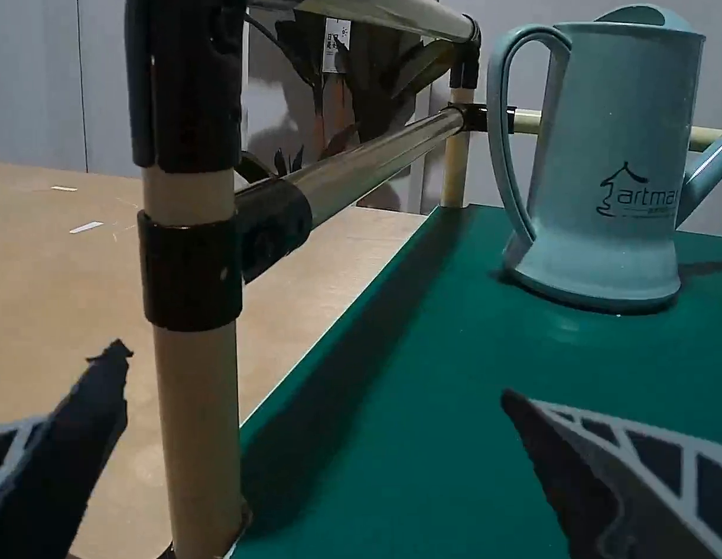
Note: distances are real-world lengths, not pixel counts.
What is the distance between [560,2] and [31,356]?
157.2 centimetres

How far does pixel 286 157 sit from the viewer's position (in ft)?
5.425

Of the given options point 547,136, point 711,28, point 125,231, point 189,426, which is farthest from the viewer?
point 711,28

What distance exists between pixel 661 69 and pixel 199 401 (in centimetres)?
37.4

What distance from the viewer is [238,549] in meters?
0.208

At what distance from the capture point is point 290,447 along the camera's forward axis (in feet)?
0.867

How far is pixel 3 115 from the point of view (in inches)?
76.55

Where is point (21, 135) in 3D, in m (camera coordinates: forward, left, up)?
(1.952, 1.241, 0.522)

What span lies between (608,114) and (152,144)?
34.8 cm

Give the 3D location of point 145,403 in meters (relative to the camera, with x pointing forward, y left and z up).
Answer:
(0.331, 0.127, -0.074)

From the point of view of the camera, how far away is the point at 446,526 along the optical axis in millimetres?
227

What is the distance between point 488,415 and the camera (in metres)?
0.299

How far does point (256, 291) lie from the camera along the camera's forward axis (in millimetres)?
499

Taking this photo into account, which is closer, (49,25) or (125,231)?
(125,231)

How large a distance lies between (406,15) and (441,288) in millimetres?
210

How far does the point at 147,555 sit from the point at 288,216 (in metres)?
0.154

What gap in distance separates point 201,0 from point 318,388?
21.6 centimetres

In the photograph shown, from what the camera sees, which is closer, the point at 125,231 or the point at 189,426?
the point at 189,426

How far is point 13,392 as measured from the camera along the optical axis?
1.084ft

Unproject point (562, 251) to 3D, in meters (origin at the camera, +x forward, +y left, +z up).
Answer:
(0.438, -0.155, 0.021)

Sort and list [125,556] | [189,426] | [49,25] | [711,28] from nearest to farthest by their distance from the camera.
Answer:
[189,426], [125,556], [711,28], [49,25]

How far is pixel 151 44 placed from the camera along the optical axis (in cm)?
14.5

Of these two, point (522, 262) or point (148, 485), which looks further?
point (522, 262)
